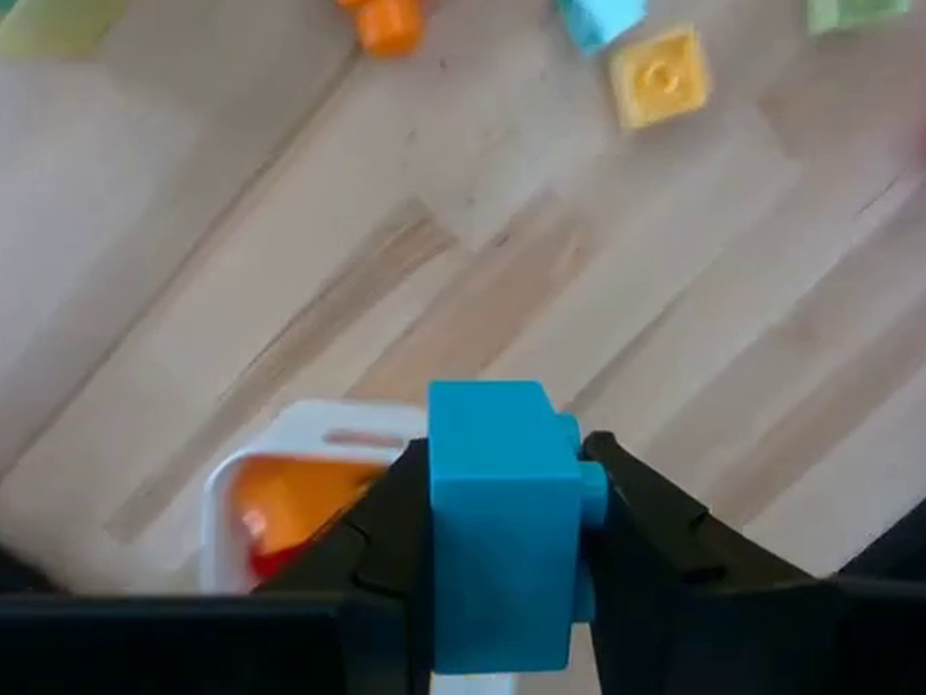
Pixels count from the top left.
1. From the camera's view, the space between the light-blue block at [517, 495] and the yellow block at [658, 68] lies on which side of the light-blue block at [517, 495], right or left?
right
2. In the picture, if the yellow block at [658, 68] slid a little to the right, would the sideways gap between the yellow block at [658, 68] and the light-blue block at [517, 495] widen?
yes
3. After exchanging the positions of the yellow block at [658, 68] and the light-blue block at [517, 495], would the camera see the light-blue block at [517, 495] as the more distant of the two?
yes
